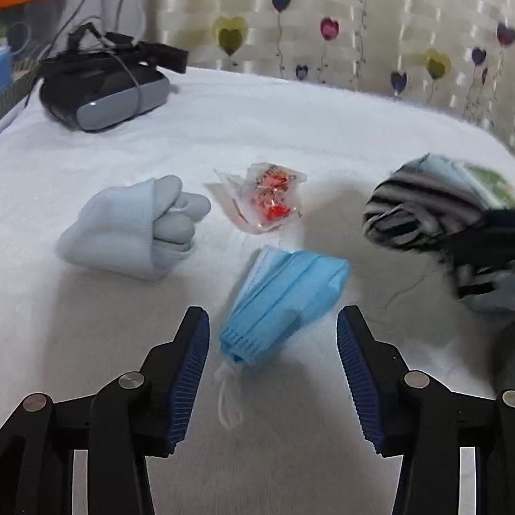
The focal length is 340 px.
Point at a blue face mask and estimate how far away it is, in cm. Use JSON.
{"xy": [288, 289], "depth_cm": 17.2}
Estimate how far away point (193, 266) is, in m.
0.211
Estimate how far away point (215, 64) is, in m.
0.557
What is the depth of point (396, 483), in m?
0.127
